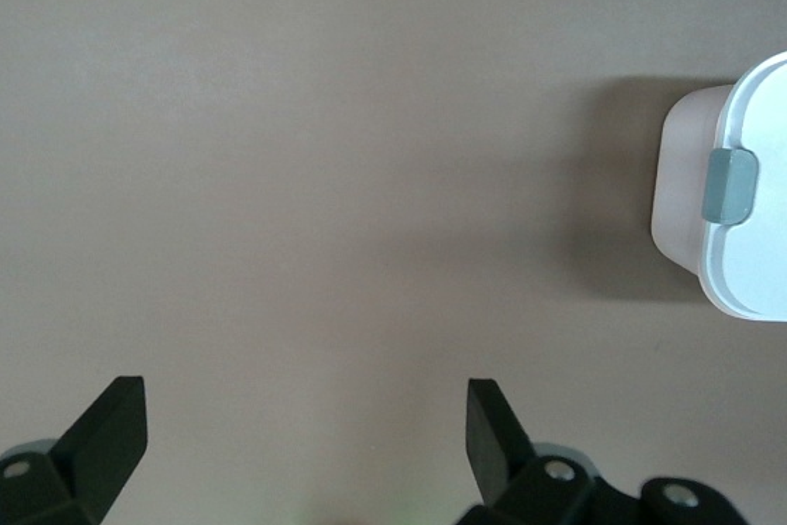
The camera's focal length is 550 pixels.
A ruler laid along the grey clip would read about 0.068 m.
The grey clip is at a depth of 0.464 m.
